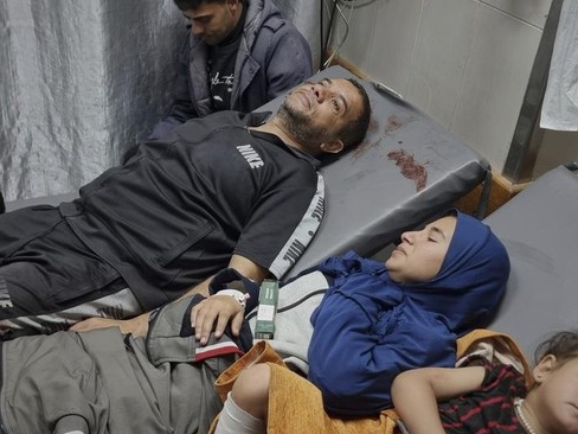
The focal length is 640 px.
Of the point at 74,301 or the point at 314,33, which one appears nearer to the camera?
the point at 74,301

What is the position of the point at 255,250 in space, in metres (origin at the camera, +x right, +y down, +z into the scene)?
(-0.08, 0.08, 1.48)

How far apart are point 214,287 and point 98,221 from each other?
376 millimetres

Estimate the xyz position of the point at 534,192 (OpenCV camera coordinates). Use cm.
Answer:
(55, -5, 147)

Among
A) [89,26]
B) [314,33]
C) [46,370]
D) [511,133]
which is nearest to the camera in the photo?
[46,370]

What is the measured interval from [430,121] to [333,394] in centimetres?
92

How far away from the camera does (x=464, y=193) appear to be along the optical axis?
164 cm

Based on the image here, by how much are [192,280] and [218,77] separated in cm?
94

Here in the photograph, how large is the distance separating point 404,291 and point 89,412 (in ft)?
2.05

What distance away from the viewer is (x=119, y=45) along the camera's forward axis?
2.21 meters

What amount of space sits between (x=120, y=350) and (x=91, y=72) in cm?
129

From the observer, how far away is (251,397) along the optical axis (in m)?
1.07

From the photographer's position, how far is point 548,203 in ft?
4.68

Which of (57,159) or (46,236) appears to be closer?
(46,236)

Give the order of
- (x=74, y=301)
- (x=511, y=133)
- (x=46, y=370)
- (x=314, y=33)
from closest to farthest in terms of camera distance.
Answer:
(x=46, y=370), (x=74, y=301), (x=511, y=133), (x=314, y=33)

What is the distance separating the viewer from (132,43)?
2248 millimetres

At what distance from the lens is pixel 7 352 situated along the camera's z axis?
1.21 m

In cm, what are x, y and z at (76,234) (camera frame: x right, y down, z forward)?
(-51, 4, 154)

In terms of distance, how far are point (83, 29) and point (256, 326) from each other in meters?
1.36

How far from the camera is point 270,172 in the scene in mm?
1656

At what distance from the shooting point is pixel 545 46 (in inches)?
61.1

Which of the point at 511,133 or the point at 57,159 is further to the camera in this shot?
the point at 57,159

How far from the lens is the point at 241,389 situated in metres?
1.08
